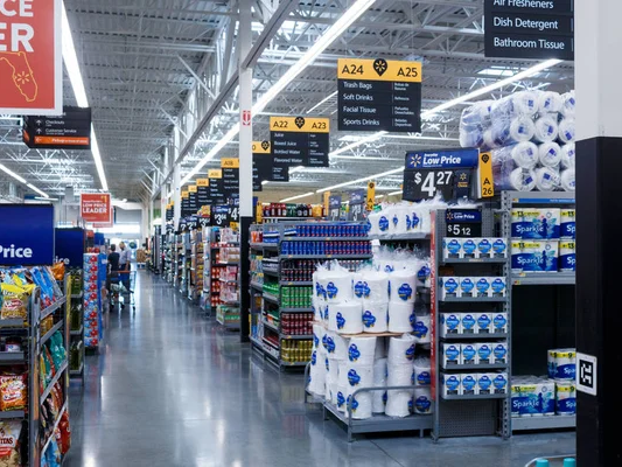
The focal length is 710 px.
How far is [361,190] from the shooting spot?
17206mm

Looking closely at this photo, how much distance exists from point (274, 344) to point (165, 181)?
25.4 metres

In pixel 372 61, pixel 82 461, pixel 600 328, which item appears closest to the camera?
pixel 600 328

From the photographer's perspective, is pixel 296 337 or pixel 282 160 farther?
pixel 282 160

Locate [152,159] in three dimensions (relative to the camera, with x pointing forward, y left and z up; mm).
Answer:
(37230, 8273, 3863)

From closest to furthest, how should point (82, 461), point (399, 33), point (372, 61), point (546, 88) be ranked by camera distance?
1. point (82, 461)
2. point (372, 61)
3. point (399, 33)
4. point (546, 88)

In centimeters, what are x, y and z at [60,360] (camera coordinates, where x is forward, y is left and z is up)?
(522, 184, -93)

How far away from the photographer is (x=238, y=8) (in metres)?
12.4

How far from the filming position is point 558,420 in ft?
20.8

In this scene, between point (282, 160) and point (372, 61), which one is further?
point (282, 160)

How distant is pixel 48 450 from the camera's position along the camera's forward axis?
4711 millimetres

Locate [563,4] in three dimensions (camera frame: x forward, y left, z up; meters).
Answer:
(7.70, -2.71, 2.47)

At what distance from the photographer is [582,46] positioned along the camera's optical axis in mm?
3118

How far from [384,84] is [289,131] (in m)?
5.72

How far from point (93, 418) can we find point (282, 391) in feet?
7.13

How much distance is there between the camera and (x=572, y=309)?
265 inches

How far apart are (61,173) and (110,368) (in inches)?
1371

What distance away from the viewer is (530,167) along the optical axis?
6.17 metres

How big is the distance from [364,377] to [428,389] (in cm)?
59

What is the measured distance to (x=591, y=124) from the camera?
119 inches

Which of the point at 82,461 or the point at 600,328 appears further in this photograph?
the point at 82,461

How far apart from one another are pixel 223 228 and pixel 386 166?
2256 centimetres

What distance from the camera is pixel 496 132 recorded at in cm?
641
